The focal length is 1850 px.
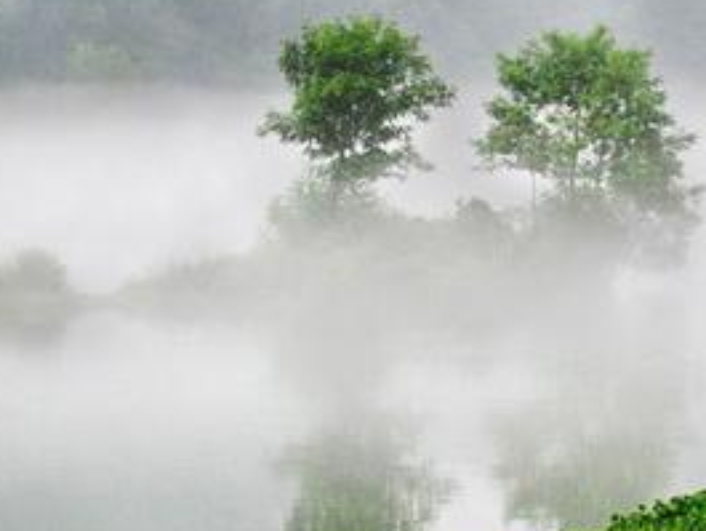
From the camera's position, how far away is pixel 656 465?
29.3 m

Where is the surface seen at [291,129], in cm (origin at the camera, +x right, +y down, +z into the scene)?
(-223, -501, 6867)

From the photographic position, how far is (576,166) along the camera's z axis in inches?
2707

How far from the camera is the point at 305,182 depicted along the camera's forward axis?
253ft

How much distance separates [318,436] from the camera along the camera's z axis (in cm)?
3436

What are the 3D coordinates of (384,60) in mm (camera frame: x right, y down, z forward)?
(1179, -7520, 67953)

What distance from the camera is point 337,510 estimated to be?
1021 inches

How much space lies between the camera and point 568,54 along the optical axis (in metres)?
68.2

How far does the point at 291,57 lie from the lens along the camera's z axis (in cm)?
6860

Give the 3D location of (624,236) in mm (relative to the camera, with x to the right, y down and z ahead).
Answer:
(10455, -1133, 70688)

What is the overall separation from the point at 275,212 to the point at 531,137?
1249 cm

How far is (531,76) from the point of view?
224ft

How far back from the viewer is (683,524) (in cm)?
2131

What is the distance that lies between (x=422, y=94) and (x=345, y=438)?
116ft
